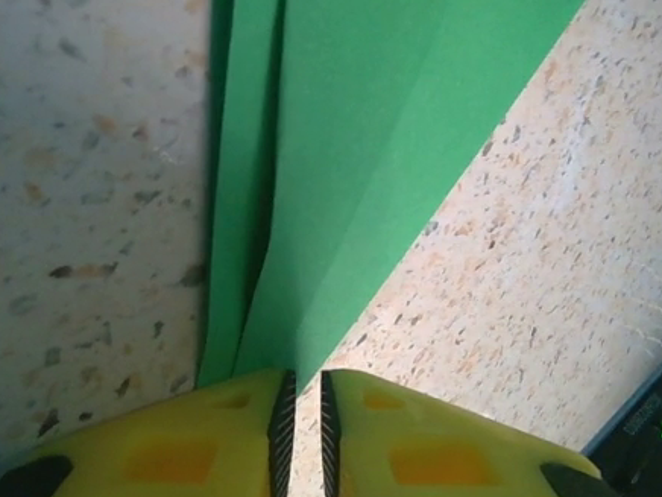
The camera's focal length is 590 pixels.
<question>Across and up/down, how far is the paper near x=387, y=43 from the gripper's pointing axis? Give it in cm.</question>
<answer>Go 1.1 cm to the right and 5.3 cm up.</answer>
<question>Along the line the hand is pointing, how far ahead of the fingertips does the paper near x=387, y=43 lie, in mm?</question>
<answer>10 mm in the pointing direction.</answer>
